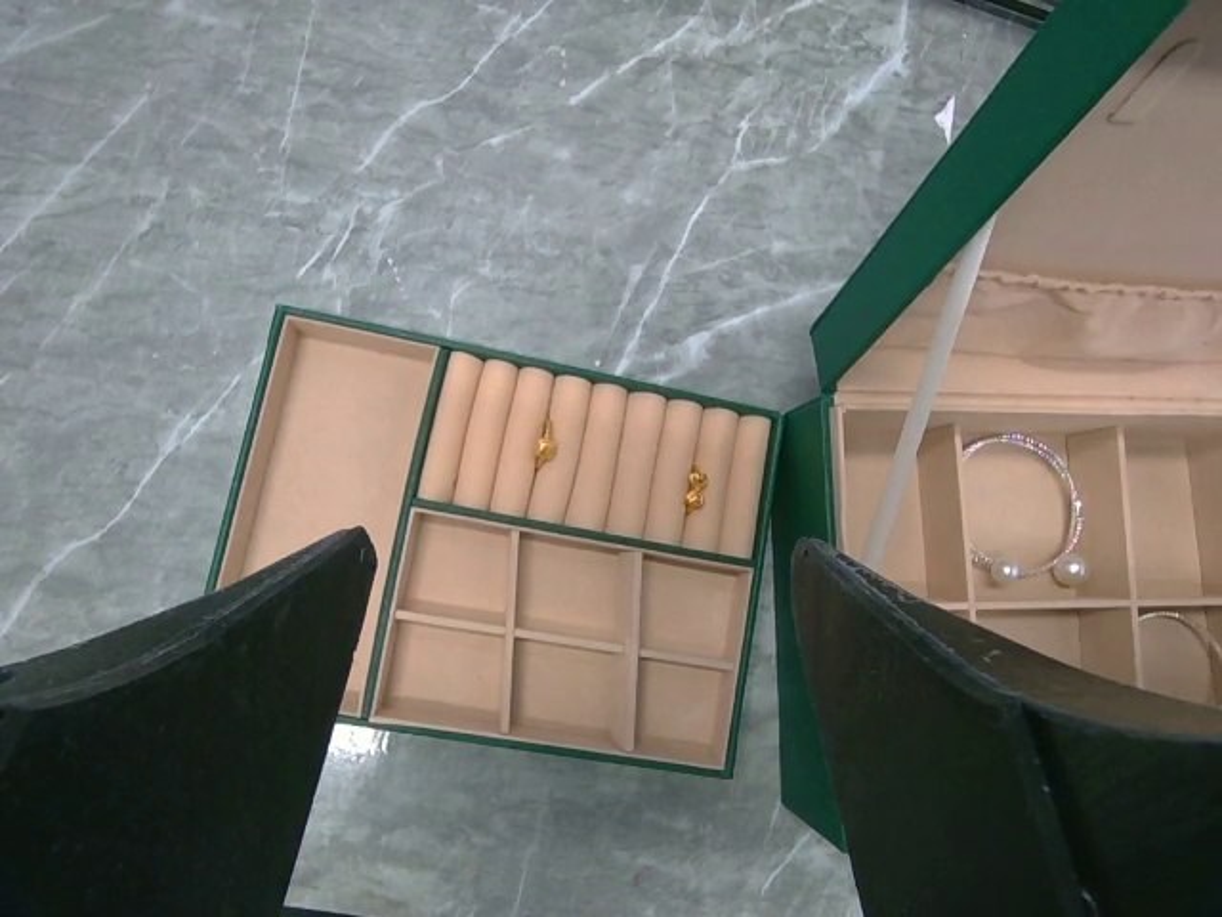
**Question:** Tell me the distance from the viewpoint to the box at pixel (566, 516).
(A) 17.1 centimetres
(B) 5.2 centimetres
(C) 9.4 centimetres
(D) 30.9 centimetres
**Answer:** D

**Question:** Straight-line distance, the box at pixel (566, 516) to the lid at pixel (1089, 148)?
(A) 44.6 centimetres
(B) 21.2 centimetres
**Answer:** B

**Question:** Hey, how wide's the box at pixel (566, 516)?
(A) 21.6 centimetres
(B) 10.1 centimetres
**Answer:** A

**Question:** What distance separates the lid at pixel (1089, 148) from the camera?
(A) 20.0 centimetres
(B) 4.7 centimetres
(C) 9.7 centimetres
**Answer:** A

